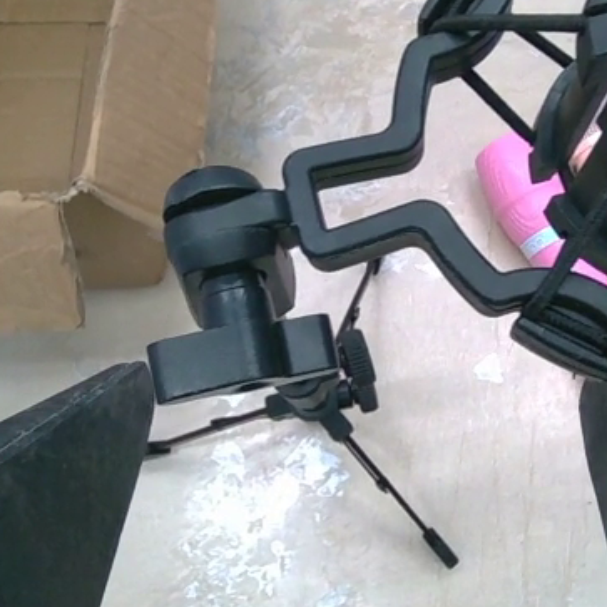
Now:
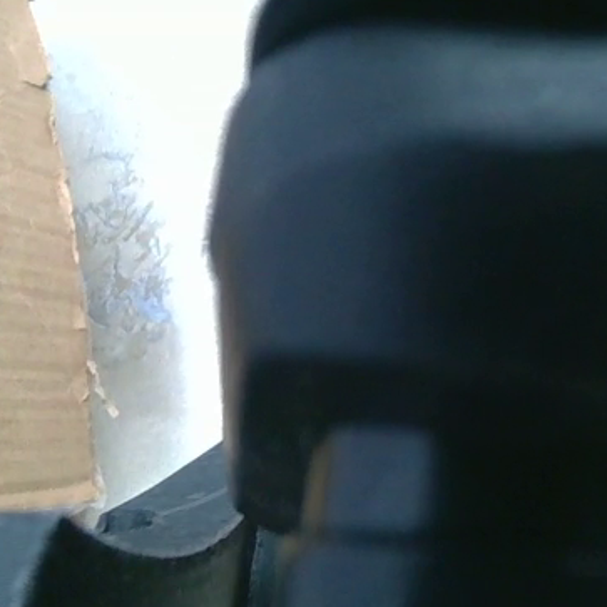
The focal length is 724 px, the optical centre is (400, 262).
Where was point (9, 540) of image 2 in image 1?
on the gripper
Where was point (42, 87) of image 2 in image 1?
out of view
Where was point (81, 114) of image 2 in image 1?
out of view
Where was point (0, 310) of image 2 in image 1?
[157, 94]
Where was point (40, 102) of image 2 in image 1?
out of view
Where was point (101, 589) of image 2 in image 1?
on the gripper
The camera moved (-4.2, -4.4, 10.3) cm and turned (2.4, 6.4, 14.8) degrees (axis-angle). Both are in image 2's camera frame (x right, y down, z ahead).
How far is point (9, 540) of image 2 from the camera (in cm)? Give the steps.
In image 1: it moves with the camera, so can't triangulate
Depth ≈ 3.6 cm
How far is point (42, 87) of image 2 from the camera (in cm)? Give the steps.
In image 1: out of view, so can't triangulate
Depth ≈ 28.4 cm
